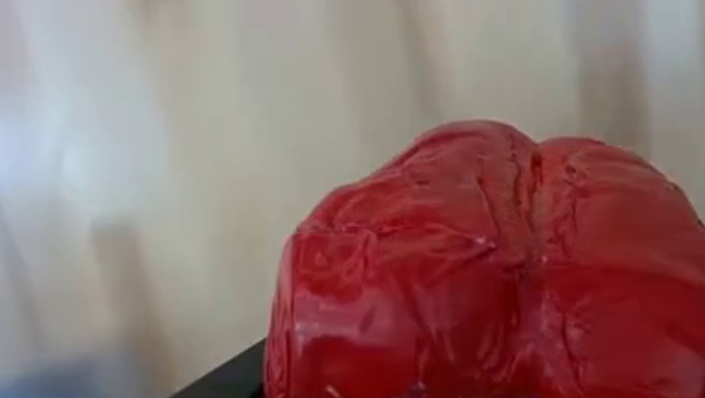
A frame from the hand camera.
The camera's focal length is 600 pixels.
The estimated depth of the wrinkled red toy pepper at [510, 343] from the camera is 3 in.
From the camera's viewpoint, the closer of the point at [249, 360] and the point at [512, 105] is the point at [249, 360].
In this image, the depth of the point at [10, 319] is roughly 12 in.
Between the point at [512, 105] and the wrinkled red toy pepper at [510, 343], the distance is 7 in.
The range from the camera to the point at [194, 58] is 10 in.
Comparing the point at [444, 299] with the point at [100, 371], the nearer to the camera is the point at [444, 299].
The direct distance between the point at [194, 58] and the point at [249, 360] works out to 8 in.
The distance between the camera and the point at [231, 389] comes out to 3 in.
